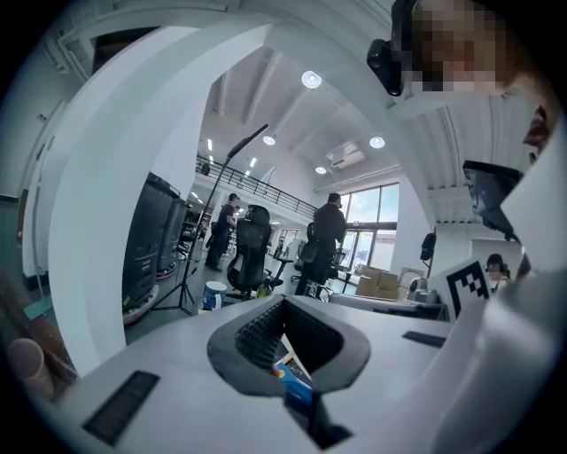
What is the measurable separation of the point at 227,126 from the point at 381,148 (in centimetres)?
698.6

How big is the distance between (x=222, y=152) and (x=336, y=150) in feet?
17.836

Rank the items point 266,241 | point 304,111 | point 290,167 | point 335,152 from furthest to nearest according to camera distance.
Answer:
point 290,167, point 335,152, point 304,111, point 266,241

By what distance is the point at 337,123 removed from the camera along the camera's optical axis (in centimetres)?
426.0

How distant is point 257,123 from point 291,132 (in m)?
1.757

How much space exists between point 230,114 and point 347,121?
17.178 feet

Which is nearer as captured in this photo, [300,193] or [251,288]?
[251,288]

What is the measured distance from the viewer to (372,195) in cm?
521.2

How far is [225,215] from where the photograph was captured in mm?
2380

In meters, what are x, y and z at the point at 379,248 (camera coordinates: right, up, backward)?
(3.618, -0.780, -4.357)

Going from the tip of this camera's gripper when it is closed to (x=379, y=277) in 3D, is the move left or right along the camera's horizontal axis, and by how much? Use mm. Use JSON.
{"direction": "right", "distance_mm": 2454}

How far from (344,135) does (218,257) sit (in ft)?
20.284

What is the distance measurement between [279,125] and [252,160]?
7.048ft

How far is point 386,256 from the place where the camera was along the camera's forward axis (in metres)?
4.021

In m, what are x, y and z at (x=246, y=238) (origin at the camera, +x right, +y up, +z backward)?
(-0.358, -0.108, -1.284)

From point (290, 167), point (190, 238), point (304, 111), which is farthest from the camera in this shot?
point (290, 167)

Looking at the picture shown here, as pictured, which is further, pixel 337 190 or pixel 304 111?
pixel 337 190

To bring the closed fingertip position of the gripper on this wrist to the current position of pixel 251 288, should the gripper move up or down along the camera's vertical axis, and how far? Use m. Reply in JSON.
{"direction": "down", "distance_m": 0.533}

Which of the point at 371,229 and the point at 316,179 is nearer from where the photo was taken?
the point at 371,229

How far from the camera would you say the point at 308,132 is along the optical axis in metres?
5.171

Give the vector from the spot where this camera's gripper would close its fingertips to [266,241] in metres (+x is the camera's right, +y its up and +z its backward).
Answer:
(-0.162, -0.071, -1.095)

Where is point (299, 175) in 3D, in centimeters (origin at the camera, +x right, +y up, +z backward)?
(90.6, 287.2, -693.5)

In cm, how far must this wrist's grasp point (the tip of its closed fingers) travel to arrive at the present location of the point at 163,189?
109.2

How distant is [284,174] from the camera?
22.157 feet

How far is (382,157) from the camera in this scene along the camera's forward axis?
4364 millimetres

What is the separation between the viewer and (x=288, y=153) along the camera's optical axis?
20.957ft

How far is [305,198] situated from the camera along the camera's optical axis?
7088mm
